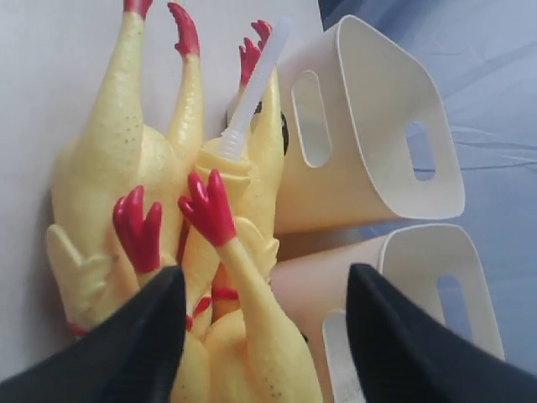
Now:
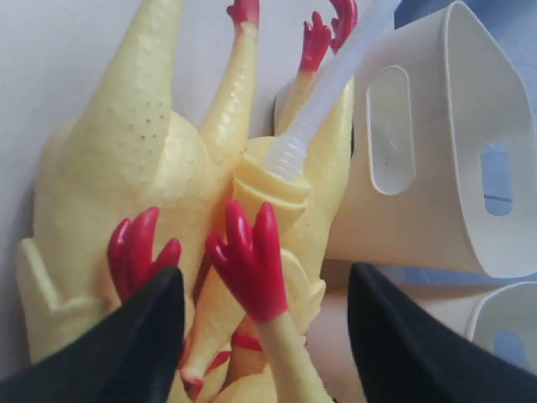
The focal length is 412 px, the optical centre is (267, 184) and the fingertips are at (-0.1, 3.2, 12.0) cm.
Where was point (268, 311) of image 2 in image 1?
[222, 237]
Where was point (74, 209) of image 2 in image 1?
[86, 194]
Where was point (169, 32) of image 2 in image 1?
[135, 68]
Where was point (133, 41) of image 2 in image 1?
[112, 77]
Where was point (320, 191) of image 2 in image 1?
[263, 170]
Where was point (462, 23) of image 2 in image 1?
[358, 31]
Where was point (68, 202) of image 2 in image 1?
[81, 190]
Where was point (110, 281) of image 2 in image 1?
[116, 240]
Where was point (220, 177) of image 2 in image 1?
[185, 167]
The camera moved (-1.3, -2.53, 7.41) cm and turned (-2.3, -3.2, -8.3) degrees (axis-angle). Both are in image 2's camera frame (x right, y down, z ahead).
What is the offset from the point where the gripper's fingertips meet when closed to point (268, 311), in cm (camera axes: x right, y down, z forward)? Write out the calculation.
Match in image 1: (222, 237)
Lens distortion: small
Without the rotation = (222, 237) rotated by (2.3, 3.2, 8.3) degrees = (239, 215)
Disparity in y = 215 - 311 = -96 px
Pixels from centre = 215 - 184 = 31 px
Depth = (focal length * move down - pixels from centre * move ahead) / disparity = (412 * (-2.53) - 31 * 7.41) / (-96) = (-1042.36 - 229.71) / (-96) = -1272.07 / (-96) = 13.3 cm
Right of the camera = (x - centre x) * depth / focal length = (268 - 267) * 13.3 / 412 = 0.0 cm
Down from the camera = (y - centre y) * depth / focal length = (311 - 184) * 13.3 / 412 = 4.1 cm
From the fingertips = (right, down, depth) - fingertips = (0.0, 4.1, 13.3) - (-0.1, 3.2, 12.0) = (0.1, 0.9, 1.3) cm
Between the fingers? maybe
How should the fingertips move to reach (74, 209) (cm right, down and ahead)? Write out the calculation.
Match in image 1: (86, 194)
Lens distortion: small
Without the rotation = (86, 194) rotated by (2.3, 3.2, 8.3) degrees = (114, 153)
Disparity in y = 153 - 209 = -56 px
Pixels from centre = 153 - 184 = -31 px
Depth = (focal length * move down - pixels from centre * move ahead) / disparity = (412 * (-2.53) - (-31) * 7.41) / (-56) = (-1042.36 - (-229.71)) / (-56) = -812.65 / (-56) = 14.5 cm
Right of the camera = (x - centre x) * depth / focal length = (74 - 267) * 14.5 / 412 = -6.8 cm
Down from the camera = (y - centre y) * depth / focal length = (209 - 184) * 14.5 / 412 = 0.9 cm
From the fingertips = (right, down, depth) - fingertips = (-6.8, 0.9, 14.5) - (-0.1, 3.2, 12.0) = (-6.7, -2.3, 2.5) cm
Between the fingers? no
